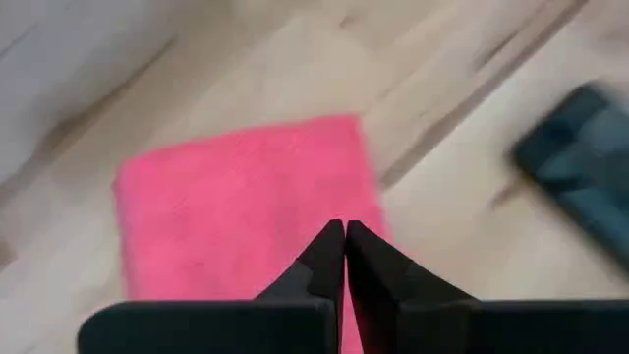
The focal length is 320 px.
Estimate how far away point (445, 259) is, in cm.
19.5
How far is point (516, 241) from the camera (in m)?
0.194
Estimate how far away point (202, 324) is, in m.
0.034
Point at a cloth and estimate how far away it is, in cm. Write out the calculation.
Pixel: (246, 206)
Opposite edges: (123, 242), (375, 186)
Size in pixels = sqrt((375 - 123)**2 + (242 - 186)**2) = 258 px
Real size ~ 17.0 cm
Depth = focal length * real size / size in pixels = 320 * 17.0 / 258 = 21.1 cm
